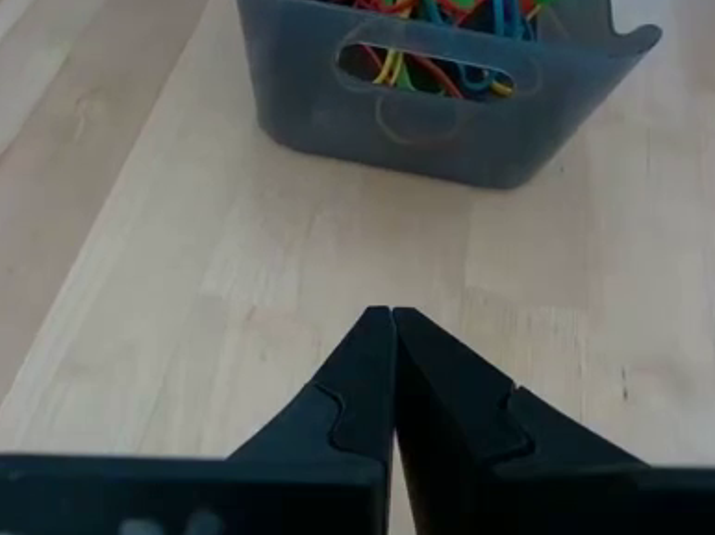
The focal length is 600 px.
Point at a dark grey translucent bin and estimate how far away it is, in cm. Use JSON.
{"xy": [482, 143], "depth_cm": 22.0}
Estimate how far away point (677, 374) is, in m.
0.21
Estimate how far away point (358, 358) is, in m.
0.08
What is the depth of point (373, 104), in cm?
21.2
